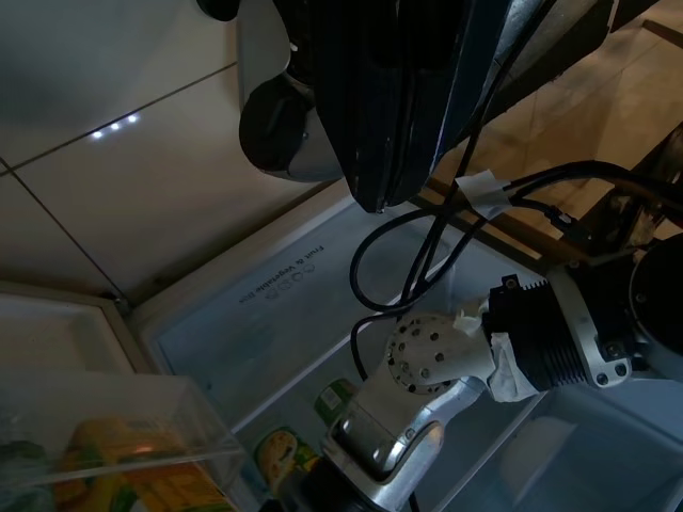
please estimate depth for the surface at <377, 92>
It's roughly 2.8 inches from the lens.
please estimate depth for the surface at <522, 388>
It's roughly 9.1 inches from the lens.
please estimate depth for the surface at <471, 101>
It's roughly 2.9 inches from the lens.
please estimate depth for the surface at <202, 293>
It's roughly 25.2 inches from the lens.
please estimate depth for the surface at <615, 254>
It's roughly 8.4 inches from the lens.
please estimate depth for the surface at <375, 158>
It's roughly 3.3 inches from the lens.
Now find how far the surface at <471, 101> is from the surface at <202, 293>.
Straight line: 24.2 inches.
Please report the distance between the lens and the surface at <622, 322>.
7.7 inches, roughly.
